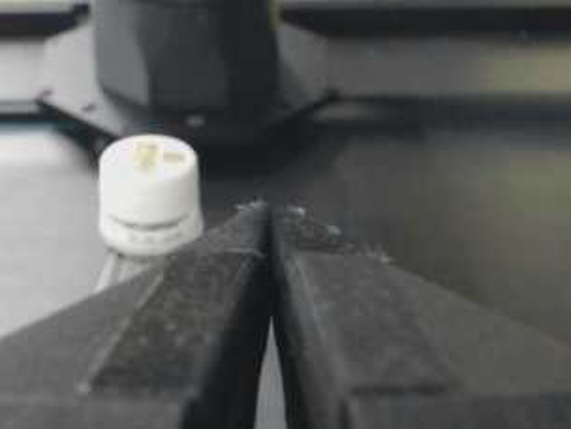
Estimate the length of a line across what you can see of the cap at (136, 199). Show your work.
True size ≈ 3.2 cm
Endpoints: (98, 199), (200, 199)
Size in pixels = 200 - 98 = 102 px
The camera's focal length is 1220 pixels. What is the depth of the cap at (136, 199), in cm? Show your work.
Depth = focal length * true size / size in pixels = 1220 * 3.2 / 102 = 38.3 cm
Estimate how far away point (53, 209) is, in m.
0.741
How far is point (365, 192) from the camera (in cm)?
75.1
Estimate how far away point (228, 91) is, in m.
0.775
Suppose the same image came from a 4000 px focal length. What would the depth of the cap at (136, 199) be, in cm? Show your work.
Depth = focal length * true size / size in pixels = 4000 * 3.2 / 102 = 125.5 cm
